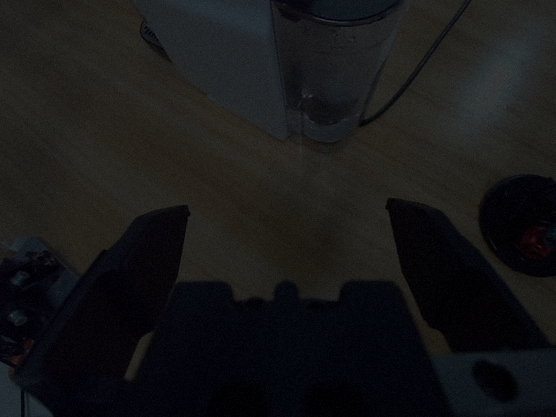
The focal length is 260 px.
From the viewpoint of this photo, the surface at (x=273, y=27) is 17.6 centimeters away.
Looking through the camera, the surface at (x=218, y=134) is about 33.0 centimeters away.
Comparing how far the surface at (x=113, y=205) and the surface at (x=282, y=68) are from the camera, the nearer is the surface at (x=282, y=68).
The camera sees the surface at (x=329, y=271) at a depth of 28.1 centimeters.
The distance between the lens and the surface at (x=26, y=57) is 39.1 centimeters.
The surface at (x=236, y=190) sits 31.1 centimeters from the camera.
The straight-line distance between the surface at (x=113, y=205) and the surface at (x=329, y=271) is 27.4 centimeters.
